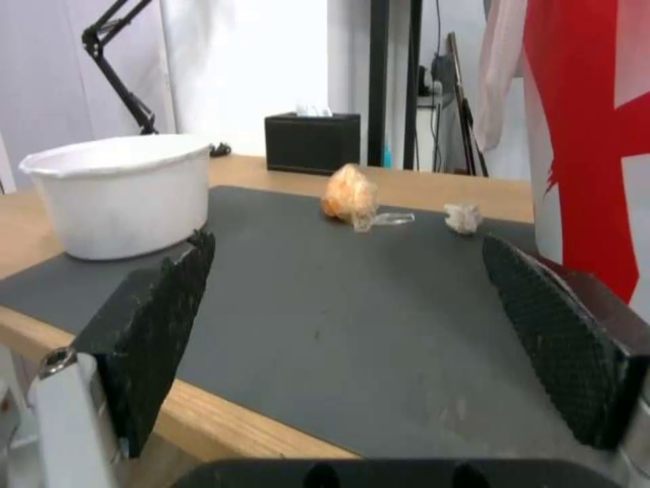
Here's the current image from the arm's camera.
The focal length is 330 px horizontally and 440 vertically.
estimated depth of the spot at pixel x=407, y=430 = 20.7 centimetres
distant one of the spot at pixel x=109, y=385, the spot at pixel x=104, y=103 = The spot at pixel x=104, y=103
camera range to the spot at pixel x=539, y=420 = 21.1 centimetres
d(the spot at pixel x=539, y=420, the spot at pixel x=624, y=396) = 17.0 centimetres
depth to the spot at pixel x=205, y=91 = 98.6 centimetres
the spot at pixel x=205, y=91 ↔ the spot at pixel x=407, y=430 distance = 98.1 centimetres
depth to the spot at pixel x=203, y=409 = 22.3 centimetres
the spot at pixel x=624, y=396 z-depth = 7.1 centimetres
